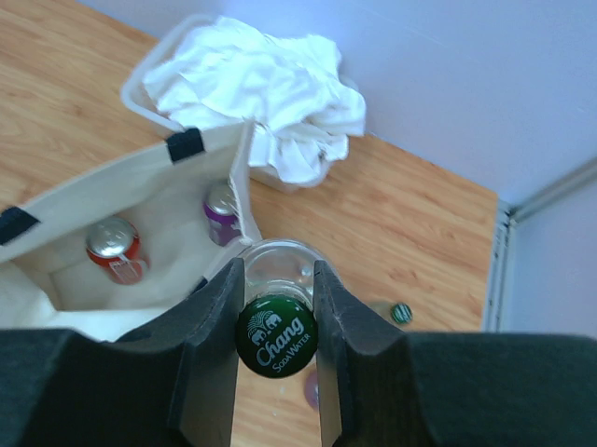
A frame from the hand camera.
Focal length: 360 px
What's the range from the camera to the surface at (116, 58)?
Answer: 71.6 centimeters from the camera.
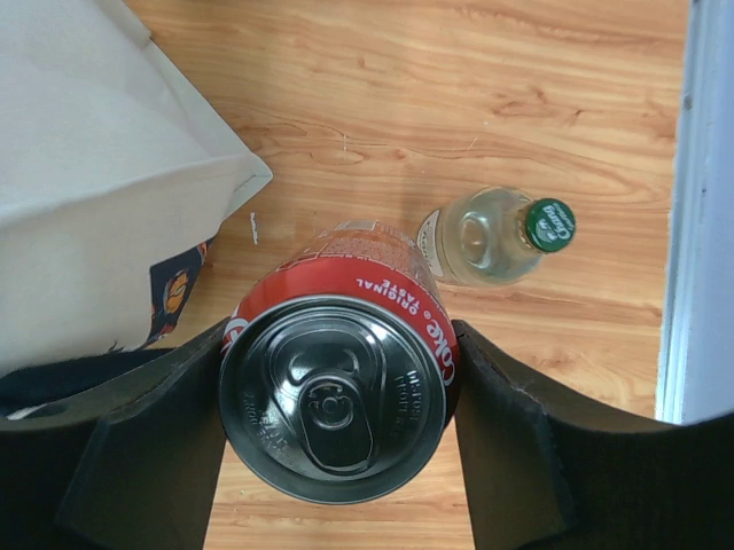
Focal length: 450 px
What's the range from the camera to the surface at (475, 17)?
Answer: 38.7 centimeters from the camera.
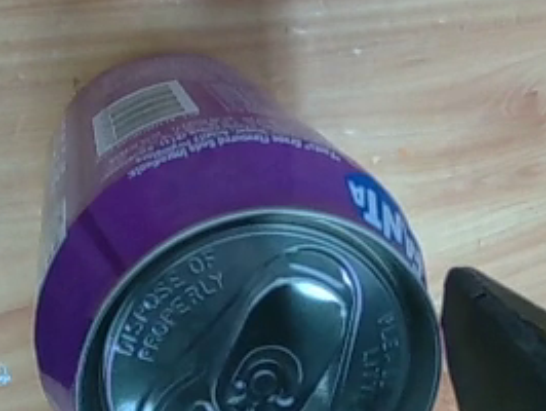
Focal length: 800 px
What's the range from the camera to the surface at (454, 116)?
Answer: 23.5 centimeters from the camera.
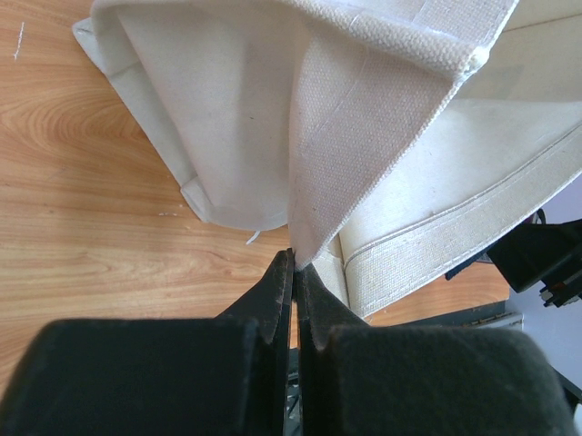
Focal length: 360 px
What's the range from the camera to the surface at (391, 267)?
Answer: 16.0 centimeters from the camera.
